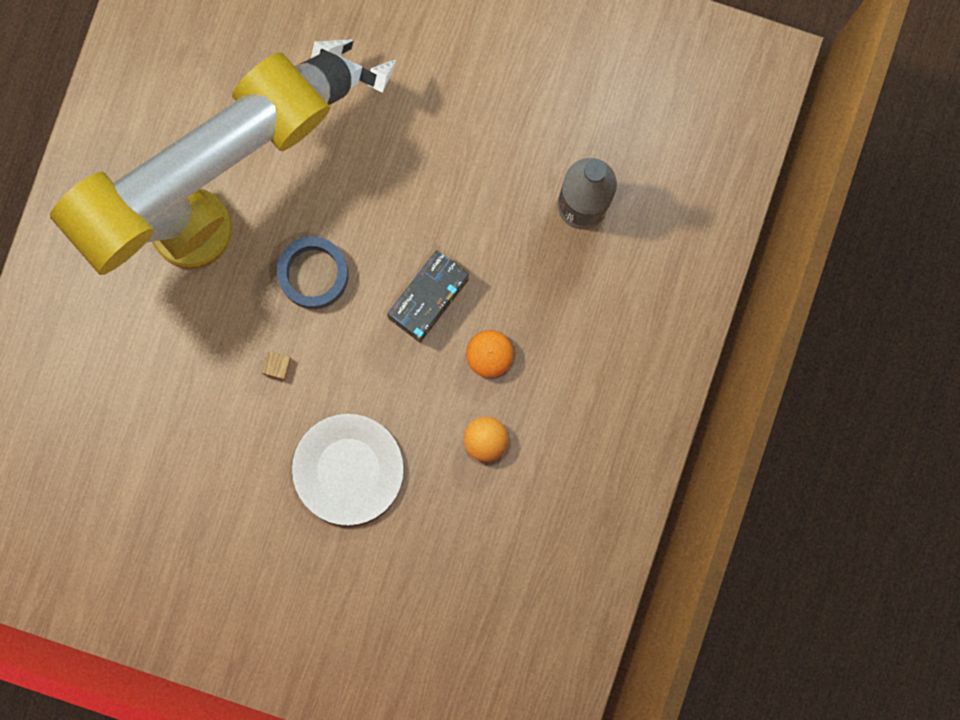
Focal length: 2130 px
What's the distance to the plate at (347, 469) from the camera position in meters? 3.17
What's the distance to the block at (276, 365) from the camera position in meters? 3.16
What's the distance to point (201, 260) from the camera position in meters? 3.17
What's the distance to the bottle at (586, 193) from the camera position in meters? 2.99
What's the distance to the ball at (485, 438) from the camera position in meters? 3.12
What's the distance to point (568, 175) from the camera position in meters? 3.02
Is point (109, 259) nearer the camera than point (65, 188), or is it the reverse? point (109, 259)
